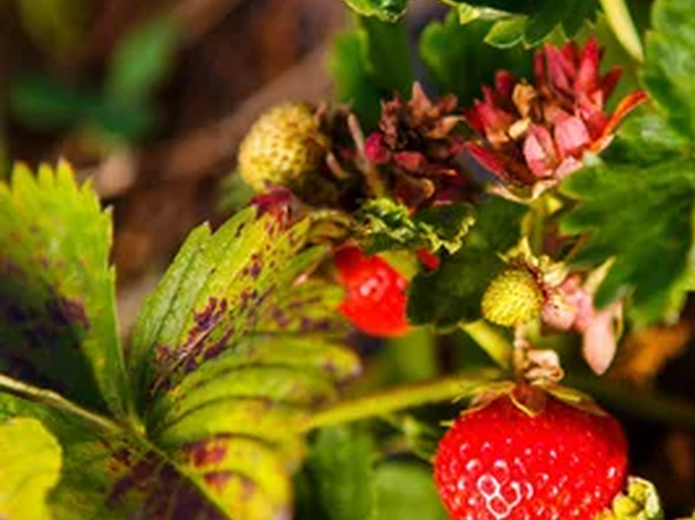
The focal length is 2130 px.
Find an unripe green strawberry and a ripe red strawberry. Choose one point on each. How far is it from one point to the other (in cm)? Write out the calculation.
Unripe green strawberry: pixel (286, 152), depth ≈ 33.3 cm
Ripe red strawberry: pixel (531, 487), depth ≈ 31.8 cm
Difference across the image ≈ 6.3 cm
Depth difference = 33.3 − 31.8 = 1.5 cm
Straight-line distance = √(difference across the image² + depth difference²) = √(6.3² + 1.5²) = 6.5 cm
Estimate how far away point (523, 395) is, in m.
0.328
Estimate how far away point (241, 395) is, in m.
0.310
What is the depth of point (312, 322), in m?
0.312
